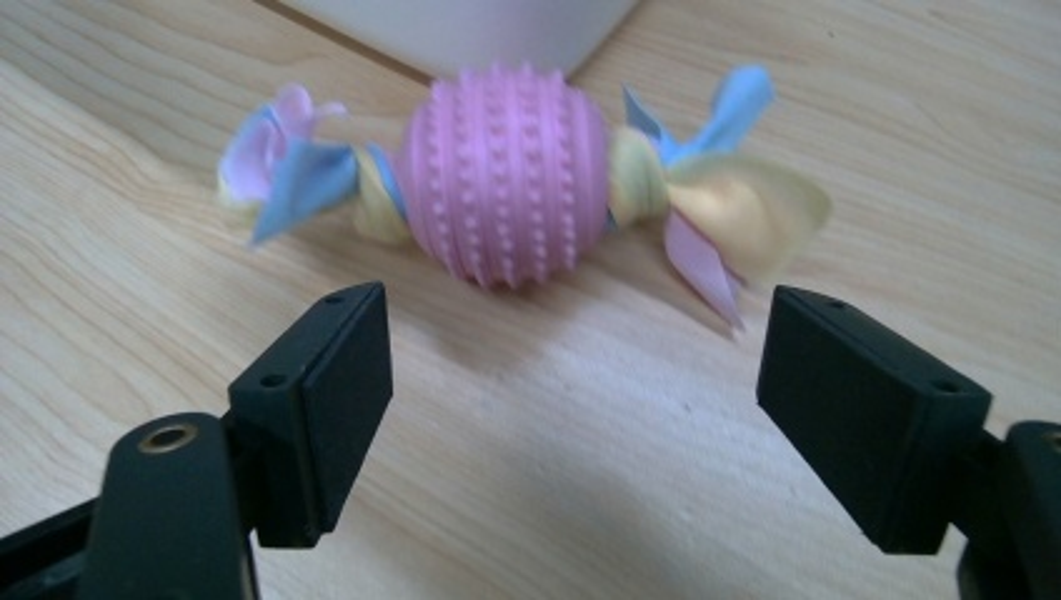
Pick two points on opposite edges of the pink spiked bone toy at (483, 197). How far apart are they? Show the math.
Physical size ≈ 14.7 cm
Opposite edges: (224, 200), (822, 194)
Apparent size = √((822 − 224)² + (200 − 194)²) = 598 px
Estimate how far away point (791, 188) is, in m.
0.141
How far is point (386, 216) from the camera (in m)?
0.139
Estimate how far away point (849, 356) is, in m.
0.078
